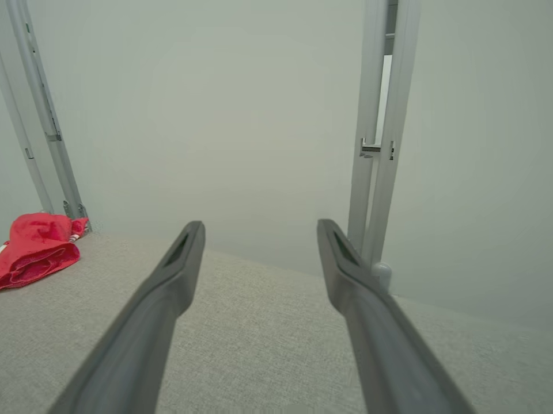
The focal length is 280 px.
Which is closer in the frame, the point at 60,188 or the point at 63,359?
the point at 63,359

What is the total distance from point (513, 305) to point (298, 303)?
1.574 feet

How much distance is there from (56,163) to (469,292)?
1.257 metres

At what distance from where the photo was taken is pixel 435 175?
0.531 metres

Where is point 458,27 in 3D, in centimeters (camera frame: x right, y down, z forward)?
(27.6, -27.2, 44.2)

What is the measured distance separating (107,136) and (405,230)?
0.861 meters

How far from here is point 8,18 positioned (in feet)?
2.447

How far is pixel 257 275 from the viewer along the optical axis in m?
0.387

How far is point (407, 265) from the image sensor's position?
0.613 meters

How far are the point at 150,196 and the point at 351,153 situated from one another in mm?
612

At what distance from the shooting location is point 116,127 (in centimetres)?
80.6

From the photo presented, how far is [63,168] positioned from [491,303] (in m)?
1.288

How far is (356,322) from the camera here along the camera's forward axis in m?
0.074

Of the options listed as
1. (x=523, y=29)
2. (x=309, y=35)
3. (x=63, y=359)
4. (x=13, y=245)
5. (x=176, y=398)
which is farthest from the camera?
(x=309, y=35)

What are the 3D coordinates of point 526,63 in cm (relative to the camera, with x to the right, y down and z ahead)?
(36.4, -21.0, 42.8)

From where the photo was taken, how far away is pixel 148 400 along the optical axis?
0.059m

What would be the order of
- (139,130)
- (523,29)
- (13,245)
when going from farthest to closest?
1. (139,130)
2. (523,29)
3. (13,245)

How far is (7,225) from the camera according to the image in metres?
0.813

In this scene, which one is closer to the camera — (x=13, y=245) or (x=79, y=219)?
(x=13, y=245)

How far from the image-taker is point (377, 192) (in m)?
0.586

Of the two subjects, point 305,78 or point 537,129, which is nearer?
point 537,129

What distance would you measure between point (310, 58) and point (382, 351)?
57.5cm

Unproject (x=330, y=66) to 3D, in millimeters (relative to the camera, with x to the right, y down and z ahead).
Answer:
(101, -262, 536)
